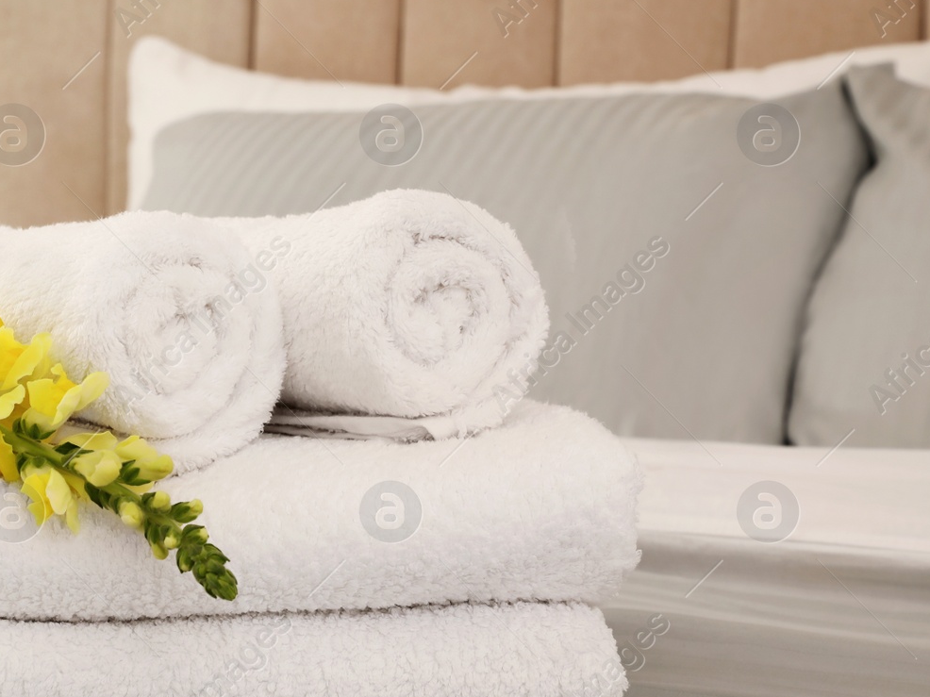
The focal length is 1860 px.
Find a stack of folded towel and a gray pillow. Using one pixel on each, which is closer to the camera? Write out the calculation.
Stack of folded towel: pixel (298, 524), depth ≈ 70.7 cm
Gray pillow: pixel (589, 227), depth ≈ 115.8 cm
Depths: 70.7 < 115.8
Closer: stack of folded towel
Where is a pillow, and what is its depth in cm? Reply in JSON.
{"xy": [240, 87], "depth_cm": 144.4}
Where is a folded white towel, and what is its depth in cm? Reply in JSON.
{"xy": [154, 678], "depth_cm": 70.6}
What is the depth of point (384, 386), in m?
0.754
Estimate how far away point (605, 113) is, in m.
1.217
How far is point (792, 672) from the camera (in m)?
0.796
